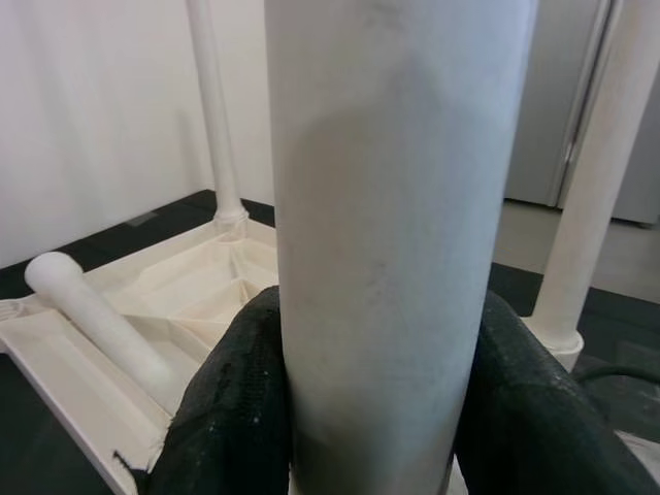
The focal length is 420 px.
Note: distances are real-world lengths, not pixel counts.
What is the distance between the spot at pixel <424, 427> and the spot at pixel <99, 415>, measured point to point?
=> The distance is about 34.6 cm.
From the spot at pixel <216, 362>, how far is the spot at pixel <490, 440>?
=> Estimated: 4.3 cm.
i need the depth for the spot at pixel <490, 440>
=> Looks like 6.1 cm.
